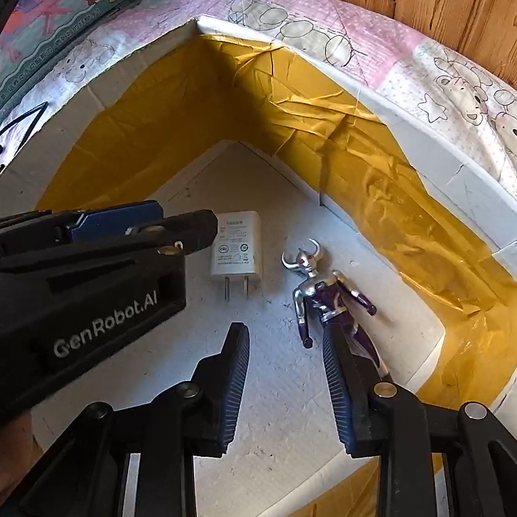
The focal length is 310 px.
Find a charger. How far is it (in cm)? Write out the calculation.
Location: (235, 249)
Opposite edges: (211, 255), (261, 255)
Apparent size = 261 − 211 = 50 px
Actual size ≈ 3.2 cm
Distance = focal length × actual size / apparent size = 310 × 3.2 / 50 = 19.8 cm
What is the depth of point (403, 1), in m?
0.254
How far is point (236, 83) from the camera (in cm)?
16.1
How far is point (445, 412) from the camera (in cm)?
6.8
